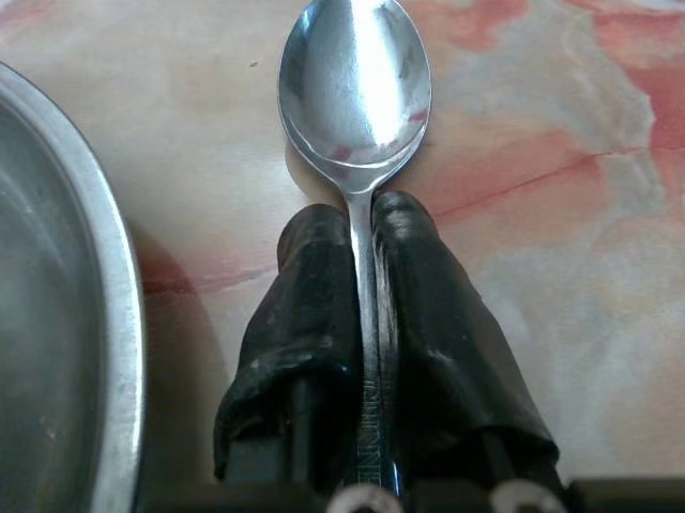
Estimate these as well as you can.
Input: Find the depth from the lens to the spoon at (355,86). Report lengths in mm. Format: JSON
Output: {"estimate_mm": 106}
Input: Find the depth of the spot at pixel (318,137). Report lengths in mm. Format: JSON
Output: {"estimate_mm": 105}
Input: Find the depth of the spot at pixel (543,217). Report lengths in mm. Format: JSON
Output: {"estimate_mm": 107}
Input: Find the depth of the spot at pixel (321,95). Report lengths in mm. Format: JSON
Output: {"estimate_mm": 107}
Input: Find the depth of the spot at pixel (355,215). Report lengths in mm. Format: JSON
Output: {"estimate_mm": 99}
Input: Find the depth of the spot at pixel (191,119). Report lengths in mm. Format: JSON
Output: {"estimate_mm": 120}
